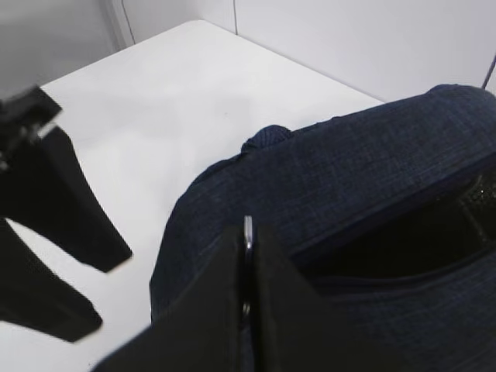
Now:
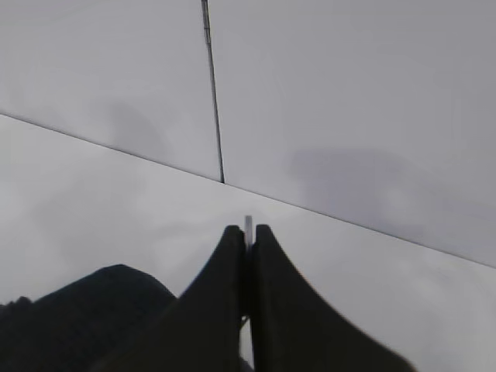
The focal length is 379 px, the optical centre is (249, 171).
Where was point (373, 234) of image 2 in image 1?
out of view
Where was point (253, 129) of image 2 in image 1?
out of view
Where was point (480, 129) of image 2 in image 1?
out of view
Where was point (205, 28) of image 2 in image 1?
out of view
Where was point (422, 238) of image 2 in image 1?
out of view
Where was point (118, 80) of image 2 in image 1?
[401, 25]
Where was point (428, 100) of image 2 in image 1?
out of view
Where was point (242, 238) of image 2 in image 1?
on the gripper
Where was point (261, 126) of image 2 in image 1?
out of view
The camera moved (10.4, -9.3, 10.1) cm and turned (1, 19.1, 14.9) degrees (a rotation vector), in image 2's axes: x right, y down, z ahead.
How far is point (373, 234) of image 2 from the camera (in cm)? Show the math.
Same point in image 1: out of view, so can't triangulate
Depth ≈ 37.0 cm
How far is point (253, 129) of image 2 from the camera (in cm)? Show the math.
Same point in image 1: out of view, so can't triangulate
Depth ≈ 34.6 cm
